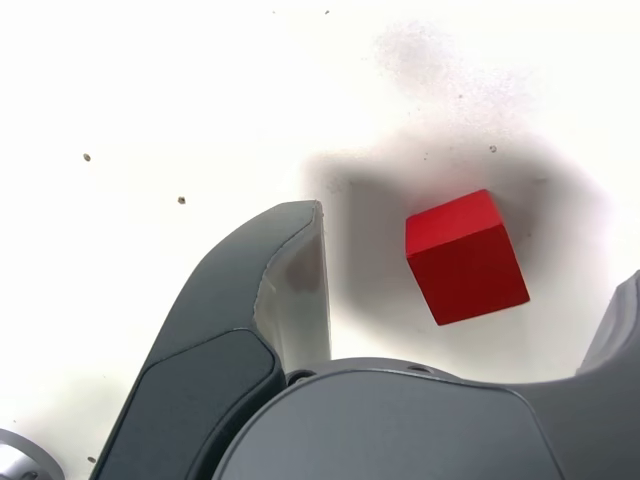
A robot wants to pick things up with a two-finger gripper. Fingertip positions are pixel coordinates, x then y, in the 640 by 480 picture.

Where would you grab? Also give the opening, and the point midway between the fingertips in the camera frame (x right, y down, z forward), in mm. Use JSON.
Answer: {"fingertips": [[397, 266], [528, 223]], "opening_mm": 63, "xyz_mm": [68, 3, 187]}

